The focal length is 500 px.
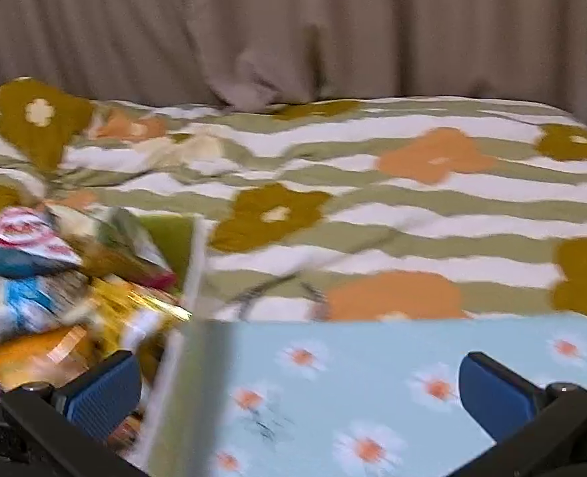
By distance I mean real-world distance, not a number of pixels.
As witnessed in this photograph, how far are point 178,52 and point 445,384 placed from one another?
136.9 cm

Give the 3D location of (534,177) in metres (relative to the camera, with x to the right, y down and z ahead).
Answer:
(0.540, -0.137, 1.014)

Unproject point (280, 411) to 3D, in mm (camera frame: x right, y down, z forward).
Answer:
(-12, 166, 458)

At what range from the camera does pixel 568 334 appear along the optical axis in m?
0.478

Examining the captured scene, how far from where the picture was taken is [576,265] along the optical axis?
0.794 m

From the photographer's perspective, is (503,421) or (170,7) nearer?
(503,421)

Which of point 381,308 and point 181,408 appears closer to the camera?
point 181,408

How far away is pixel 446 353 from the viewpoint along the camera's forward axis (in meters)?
0.488

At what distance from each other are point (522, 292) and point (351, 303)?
293 mm

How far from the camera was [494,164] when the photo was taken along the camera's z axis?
3.483ft

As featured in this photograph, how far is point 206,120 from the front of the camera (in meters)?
1.428

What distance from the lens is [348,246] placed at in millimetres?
902

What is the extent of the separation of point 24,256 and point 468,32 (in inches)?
53.73

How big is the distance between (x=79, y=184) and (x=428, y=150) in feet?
2.931

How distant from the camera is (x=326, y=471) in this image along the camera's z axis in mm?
402

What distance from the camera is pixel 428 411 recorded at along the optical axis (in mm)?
435

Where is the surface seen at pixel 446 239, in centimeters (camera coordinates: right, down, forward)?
(29.2, 0.1, 91.8)

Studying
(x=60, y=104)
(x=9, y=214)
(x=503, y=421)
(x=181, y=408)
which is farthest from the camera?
(x=60, y=104)

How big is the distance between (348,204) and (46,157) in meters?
0.832

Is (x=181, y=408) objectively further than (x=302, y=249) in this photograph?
No

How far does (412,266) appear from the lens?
2.843 feet

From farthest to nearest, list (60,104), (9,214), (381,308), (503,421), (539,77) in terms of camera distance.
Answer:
1. (539,77)
2. (60,104)
3. (381,308)
4. (9,214)
5. (503,421)

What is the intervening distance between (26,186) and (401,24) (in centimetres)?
118.1
